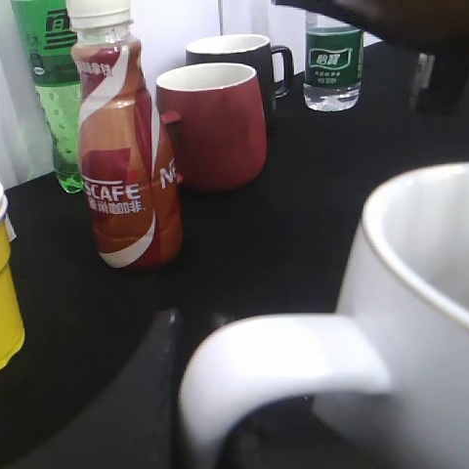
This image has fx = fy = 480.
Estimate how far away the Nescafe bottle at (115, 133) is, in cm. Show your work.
Physical size ≈ 4.2 cm
Opposite edges: (79, 140), (153, 126)
Apparent size = √((153 − 79)² + (140 − 126)²) = 75 px
Distance = focal length × physical size / apparent size = 480 × 4.2 / 75 = 26.9 cm
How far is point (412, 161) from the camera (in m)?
0.378
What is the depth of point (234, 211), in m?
0.344
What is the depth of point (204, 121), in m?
0.346
